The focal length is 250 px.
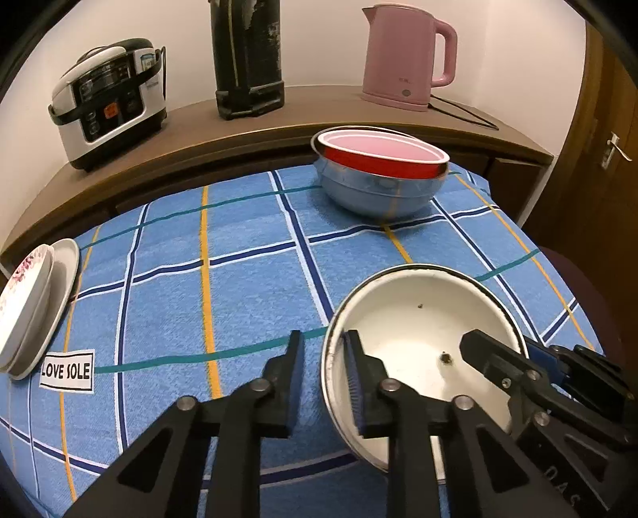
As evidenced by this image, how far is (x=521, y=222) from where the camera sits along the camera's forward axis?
2.049 feet

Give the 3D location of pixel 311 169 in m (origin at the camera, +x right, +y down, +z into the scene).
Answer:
(-0.012, -0.125, 0.274)

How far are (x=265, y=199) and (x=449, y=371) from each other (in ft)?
0.710

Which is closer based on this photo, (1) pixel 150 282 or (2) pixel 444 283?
(2) pixel 444 283

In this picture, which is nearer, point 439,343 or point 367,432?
point 367,432

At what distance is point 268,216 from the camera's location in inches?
8.44

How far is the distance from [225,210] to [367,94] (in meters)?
0.381

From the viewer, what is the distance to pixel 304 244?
0.195 meters

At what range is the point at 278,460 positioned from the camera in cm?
10.1

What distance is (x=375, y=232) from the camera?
8.12 inches

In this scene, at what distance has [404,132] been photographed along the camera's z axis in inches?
11.88

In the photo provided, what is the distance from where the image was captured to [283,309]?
159 millimetres

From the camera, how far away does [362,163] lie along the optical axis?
0.515 feet

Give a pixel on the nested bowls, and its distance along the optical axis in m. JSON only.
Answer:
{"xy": [379, 171], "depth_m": 0.156}

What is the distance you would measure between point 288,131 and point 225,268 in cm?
19.3

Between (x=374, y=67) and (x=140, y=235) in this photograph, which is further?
(x=374, y=67)

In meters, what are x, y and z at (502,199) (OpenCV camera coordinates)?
(0.463, -0.191, 0.481)

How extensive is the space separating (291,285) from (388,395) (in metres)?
0.113

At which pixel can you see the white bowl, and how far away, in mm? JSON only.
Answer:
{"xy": [422, 330], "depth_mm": 142}
